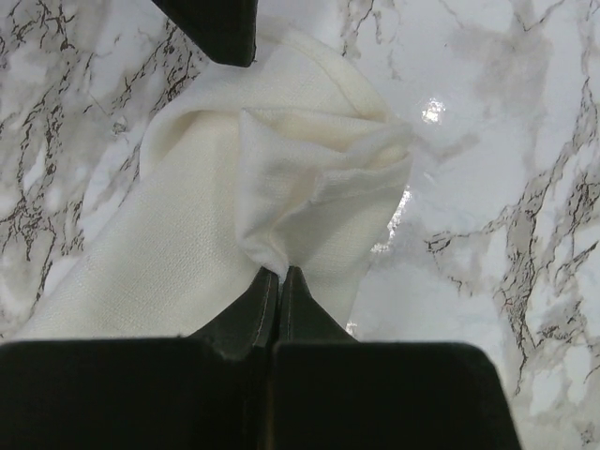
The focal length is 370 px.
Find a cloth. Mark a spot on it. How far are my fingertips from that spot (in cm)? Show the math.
Where the fingertips would meet: pixel (286, 275), depth ≈ 14.9 cm
Cloth: pixel (276, 164), depth ≈ 12.0 cm
Forward = object depth − fingertip depth = 12.0 − 14.9 = -2.9 cm
Right of the fingertips ≈ -0.2 cm
Down from the fingertips ≈ -4.0 cm
Distance = √(forward² + right² + down²) = √((-2.9)² + (-0.2)² + (-4.0)²) = 4.9 cm
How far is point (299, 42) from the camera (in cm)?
15.4
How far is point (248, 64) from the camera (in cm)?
11.6
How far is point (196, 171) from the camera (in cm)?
14.5
